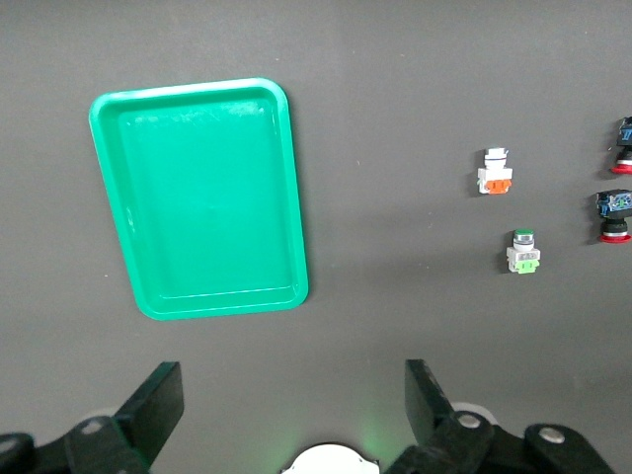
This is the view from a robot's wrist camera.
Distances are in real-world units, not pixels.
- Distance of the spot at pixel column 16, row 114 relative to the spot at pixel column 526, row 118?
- 71.0 cm
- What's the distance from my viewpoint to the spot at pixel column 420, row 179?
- 55.9 cm
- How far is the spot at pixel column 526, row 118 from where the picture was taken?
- 53.5 cm
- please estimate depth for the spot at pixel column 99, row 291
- 60.5 cm
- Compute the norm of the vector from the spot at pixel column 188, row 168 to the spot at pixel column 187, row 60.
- 14.3 cm
